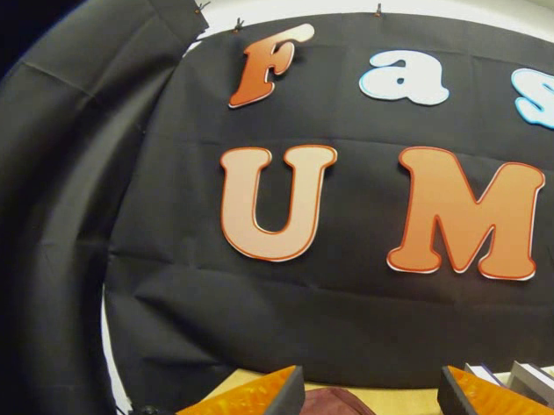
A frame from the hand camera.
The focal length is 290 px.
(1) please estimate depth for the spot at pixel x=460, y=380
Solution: 3.4 in
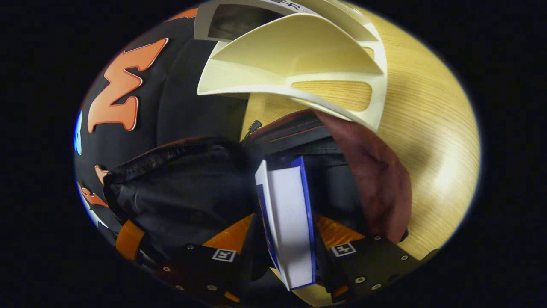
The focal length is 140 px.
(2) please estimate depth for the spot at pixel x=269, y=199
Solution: 3.6 in
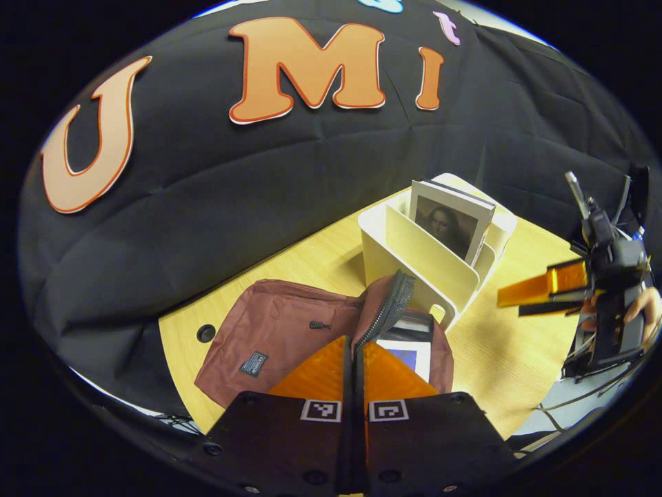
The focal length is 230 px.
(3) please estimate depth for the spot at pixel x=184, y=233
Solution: 14.8 in
